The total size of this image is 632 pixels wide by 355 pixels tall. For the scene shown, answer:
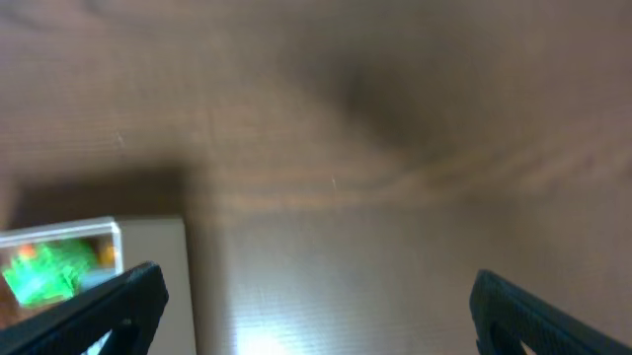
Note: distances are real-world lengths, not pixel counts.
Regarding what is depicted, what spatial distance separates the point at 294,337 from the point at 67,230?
0.657 feet

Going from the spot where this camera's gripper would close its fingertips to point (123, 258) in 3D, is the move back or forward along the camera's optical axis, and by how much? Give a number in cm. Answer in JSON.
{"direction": "forward", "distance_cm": 11.1}

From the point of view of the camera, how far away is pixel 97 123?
32.5cm

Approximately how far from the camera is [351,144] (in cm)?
31.2

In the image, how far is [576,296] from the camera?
284 mm

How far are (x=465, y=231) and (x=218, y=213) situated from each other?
23.3 centimetres

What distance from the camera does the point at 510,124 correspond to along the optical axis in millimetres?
308

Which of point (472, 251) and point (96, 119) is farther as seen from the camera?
point (96, 119)

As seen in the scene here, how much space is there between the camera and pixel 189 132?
0.320 m

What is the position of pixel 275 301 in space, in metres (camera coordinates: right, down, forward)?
(-0.035, 0.116, 0.295)

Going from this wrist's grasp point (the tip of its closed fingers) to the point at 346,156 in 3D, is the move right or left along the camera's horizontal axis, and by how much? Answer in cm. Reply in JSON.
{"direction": "right", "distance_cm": 3.2}

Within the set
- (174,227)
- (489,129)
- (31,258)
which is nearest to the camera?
(31,258)

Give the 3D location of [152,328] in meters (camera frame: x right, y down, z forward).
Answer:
(-0.047, 0.045, 0.093)

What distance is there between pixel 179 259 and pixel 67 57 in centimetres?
25.1

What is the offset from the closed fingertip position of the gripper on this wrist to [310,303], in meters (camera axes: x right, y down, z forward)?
(-0.002, 0.082, 0.199)

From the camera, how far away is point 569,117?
306 mm

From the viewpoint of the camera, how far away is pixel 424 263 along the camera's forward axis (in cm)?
29.4

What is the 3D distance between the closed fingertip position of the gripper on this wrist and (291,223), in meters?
0.210

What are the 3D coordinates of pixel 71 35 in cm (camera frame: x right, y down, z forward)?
(-25.8, -15.0, 33.9)

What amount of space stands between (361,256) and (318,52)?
0.677 ft

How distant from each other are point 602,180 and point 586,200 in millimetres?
25

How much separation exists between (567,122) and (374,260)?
229mm

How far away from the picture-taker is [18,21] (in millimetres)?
344

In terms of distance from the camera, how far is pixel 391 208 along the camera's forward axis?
0.302 meters

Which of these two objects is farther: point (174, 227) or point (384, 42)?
point (384, 42)

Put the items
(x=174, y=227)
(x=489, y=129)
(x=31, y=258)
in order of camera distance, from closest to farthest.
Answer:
(x=31, y=258), (x=174, y=227), (x=489, y=129)

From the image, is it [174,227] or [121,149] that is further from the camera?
[121,149]
